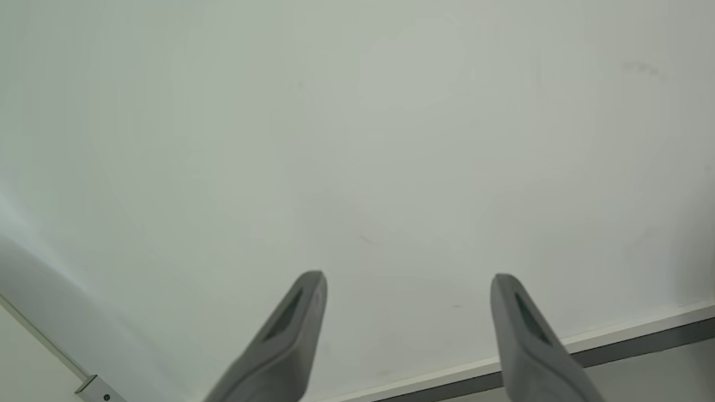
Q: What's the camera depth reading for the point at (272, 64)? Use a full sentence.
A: Measured from the camera, the point at (272, 64) is 59.0 centimeters away.
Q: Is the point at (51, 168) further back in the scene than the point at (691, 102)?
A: yes
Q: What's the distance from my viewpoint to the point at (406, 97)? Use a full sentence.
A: The point at (406, 97) appears at a camera distance of 55.3 centimeters.
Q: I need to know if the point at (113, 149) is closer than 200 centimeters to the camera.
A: yes
